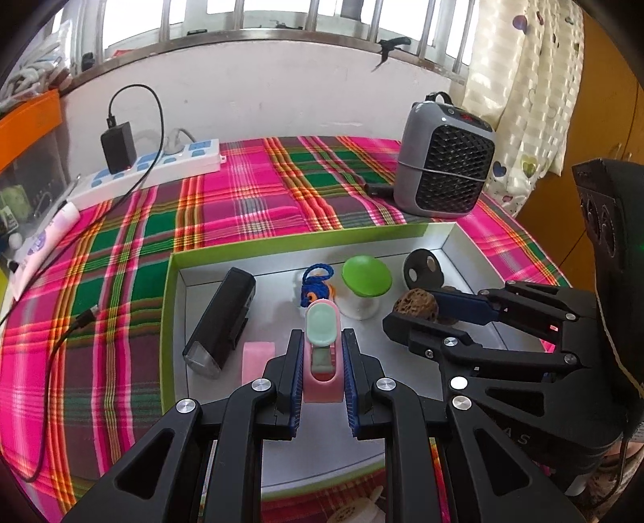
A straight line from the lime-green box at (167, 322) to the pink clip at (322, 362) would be 0.09m long.
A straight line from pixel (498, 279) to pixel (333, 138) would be 0.38m long.
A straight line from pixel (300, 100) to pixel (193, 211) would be 0.34m long.
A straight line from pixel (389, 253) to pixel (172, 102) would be 0.45m long.
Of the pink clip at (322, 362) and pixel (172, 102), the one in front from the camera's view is the pink clip at (322, 362).
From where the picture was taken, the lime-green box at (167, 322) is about 0.12m away.
